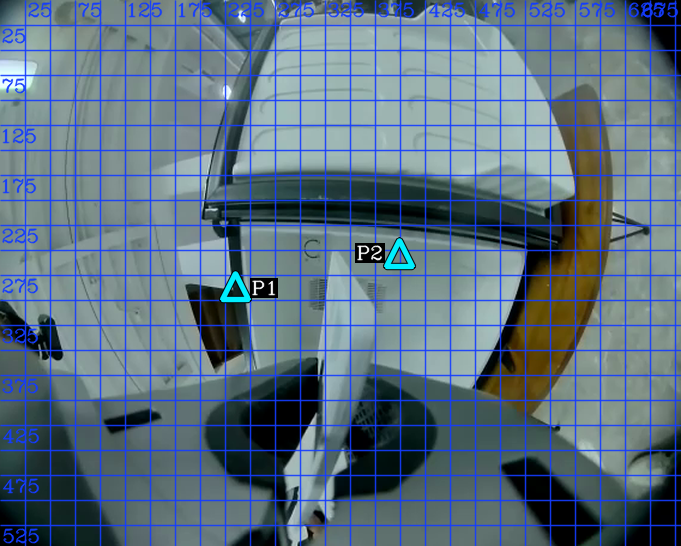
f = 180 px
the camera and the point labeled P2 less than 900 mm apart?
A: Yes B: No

A

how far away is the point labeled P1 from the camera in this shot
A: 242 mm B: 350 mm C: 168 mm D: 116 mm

A

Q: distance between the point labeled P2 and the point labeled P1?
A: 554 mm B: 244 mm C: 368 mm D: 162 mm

C

